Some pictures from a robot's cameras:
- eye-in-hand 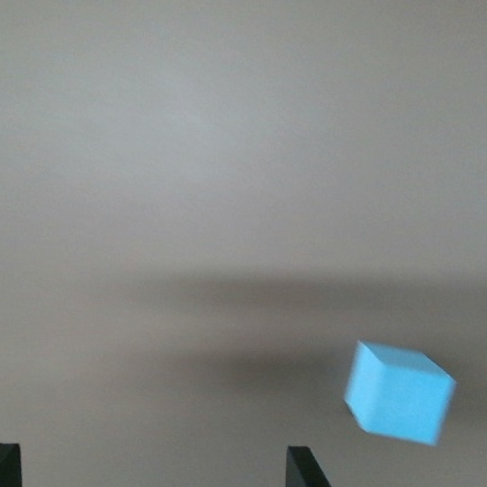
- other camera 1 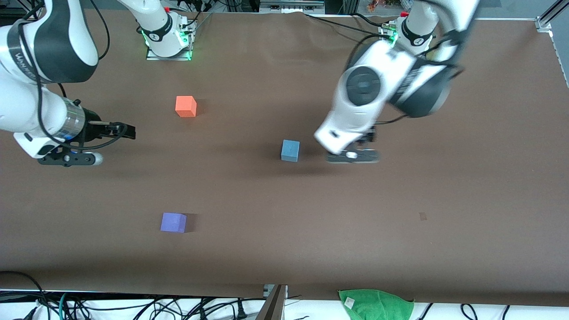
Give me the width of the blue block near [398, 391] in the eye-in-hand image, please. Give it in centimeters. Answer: 8.7
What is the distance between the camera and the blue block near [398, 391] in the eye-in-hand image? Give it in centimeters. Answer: 37.7
